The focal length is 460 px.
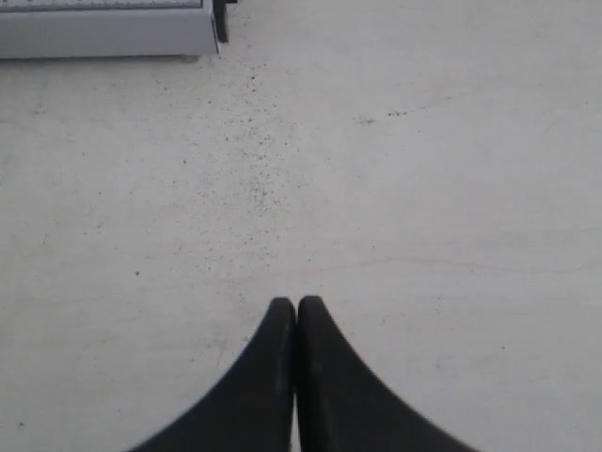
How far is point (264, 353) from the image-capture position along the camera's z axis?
8.7 centimetres

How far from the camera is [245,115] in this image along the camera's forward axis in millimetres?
229

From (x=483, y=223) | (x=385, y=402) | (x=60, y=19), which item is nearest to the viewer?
(x=385, y=402)

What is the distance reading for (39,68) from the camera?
228 millimetres

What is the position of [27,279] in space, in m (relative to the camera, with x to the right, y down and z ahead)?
(-0.119, 0.032, 0.205)

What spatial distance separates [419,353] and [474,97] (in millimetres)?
130

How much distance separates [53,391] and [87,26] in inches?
6.09

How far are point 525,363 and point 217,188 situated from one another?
0.161m

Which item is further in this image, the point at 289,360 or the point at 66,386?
the point at 66,386

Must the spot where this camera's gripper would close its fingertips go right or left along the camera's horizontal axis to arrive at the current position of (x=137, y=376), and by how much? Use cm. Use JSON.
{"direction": "left", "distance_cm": 6.8}

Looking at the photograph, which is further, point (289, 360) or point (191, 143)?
point (191, 143)

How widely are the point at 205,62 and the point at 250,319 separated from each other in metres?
0.128

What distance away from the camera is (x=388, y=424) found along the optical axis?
6.6 centimetres

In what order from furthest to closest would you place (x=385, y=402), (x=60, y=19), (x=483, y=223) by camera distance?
1. (x=483, y=223)
2. (x=60, y=19)
3. (x=385, y=402)

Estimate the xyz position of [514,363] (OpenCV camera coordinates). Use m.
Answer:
(0.096, 0.070, 0.209)

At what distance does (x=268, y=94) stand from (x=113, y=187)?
0.087 m

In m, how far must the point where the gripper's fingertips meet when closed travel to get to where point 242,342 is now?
0.092

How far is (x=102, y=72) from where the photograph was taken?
0.752 feet

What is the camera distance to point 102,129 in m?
0.223

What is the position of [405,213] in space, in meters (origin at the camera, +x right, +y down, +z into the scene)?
(0.051, 0.003, 0.222)

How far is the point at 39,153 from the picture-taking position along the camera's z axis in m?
0.218

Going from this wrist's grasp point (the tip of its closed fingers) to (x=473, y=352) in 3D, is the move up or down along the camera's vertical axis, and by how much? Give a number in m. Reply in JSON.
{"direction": "down", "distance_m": 0.033}

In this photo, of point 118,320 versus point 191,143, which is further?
point 191,143

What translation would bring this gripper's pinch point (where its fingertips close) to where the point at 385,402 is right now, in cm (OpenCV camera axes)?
(1.4, -0.2, -4.8)

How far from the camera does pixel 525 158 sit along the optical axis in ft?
0.761

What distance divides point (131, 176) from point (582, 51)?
0.241 meters

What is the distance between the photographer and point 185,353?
0.202m
